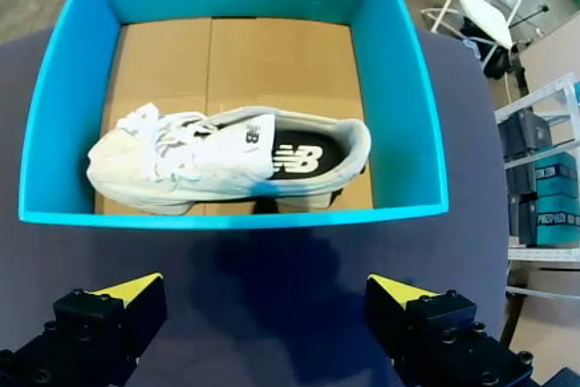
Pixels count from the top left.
- Is the width of the shoe seen at column 158, row 164 above 12 cm?
- no
- How far apart, point to point, are the shoe seen at column 158, row 164 and the insole seen at column 303, row 156? Tell me briefly.
- ~14.4 cm
